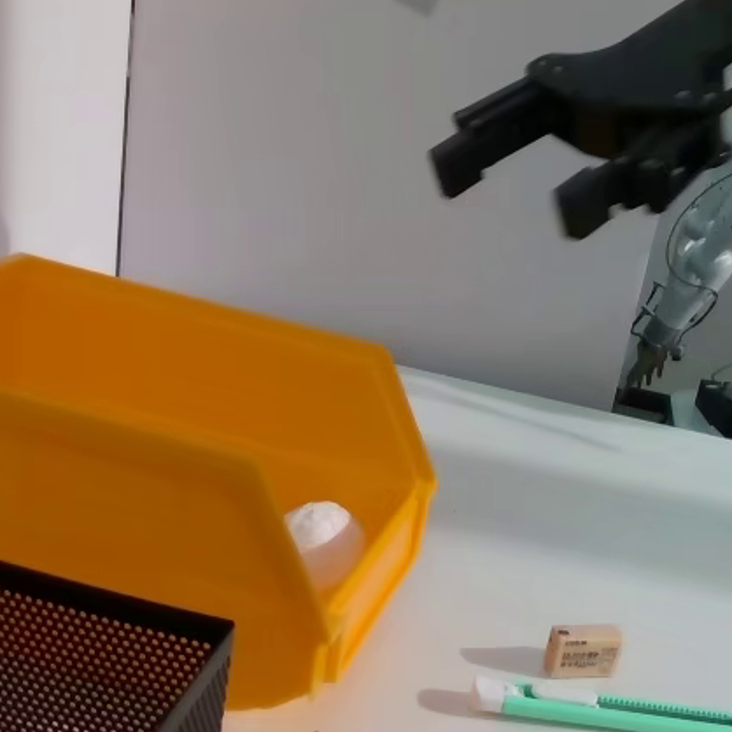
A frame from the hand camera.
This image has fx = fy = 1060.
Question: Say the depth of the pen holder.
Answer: Around 0.31 m

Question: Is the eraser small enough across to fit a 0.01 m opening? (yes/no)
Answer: No

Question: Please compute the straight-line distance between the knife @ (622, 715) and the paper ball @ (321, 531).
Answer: Around 0.15 m

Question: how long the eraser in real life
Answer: Around 0.03 m

